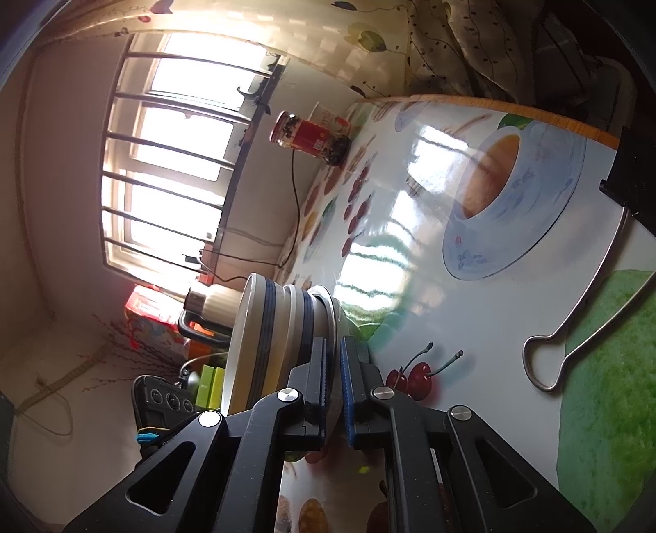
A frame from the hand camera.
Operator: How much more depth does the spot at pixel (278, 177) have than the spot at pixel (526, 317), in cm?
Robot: approximately 59.3 cm
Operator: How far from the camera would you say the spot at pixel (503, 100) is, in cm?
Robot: approximately 25.8 cm
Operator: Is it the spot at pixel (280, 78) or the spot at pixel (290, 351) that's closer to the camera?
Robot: the spot at pixel (290, 351)
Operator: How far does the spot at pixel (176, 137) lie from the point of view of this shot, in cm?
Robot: approximately 62.9 cm
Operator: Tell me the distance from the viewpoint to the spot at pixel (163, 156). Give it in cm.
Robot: approximately 64.7 cm
